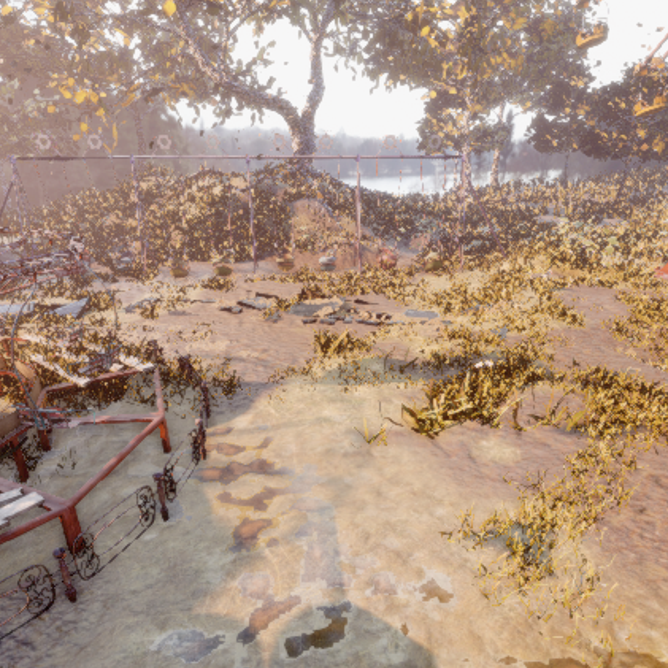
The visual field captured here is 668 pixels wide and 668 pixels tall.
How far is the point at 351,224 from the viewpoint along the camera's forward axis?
37244mm

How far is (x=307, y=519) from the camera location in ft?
28.2

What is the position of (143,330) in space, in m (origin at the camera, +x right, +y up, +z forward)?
(-6.85, 0.00, 18.55)

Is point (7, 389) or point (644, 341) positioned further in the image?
point (644, 341)

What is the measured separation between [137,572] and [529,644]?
574cm

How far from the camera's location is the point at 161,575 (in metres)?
7.42

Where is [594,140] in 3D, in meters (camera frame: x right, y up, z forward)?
(23.13, 16.83, 47.11)

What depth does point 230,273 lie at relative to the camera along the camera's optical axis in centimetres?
2935

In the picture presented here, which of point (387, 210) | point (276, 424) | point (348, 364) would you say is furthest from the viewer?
point (387, 210)

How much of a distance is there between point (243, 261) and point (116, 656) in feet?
96.5

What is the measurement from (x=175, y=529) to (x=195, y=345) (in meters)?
9.14

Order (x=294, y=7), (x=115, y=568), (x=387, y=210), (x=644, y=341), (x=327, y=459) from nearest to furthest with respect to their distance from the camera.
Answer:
1. (x=115, y=568)
2. (x=327, y=459)
3. (x=644, y=341)
4. (x=294, y=7)
5. (x=387, y=210)

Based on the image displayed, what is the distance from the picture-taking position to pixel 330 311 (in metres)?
21.5

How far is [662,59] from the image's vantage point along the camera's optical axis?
30065mm

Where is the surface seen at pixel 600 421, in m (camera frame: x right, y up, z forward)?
(6.06, -2.03, 11.25)

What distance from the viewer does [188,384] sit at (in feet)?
45.6

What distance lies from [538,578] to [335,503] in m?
3.62

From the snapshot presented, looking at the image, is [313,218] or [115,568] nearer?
[115,568]

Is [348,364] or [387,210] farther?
[387,210]

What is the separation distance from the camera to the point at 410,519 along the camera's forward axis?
27.9 feet

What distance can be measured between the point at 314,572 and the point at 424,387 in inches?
283

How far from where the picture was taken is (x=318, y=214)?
3790 cm

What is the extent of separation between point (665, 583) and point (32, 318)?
2175cm
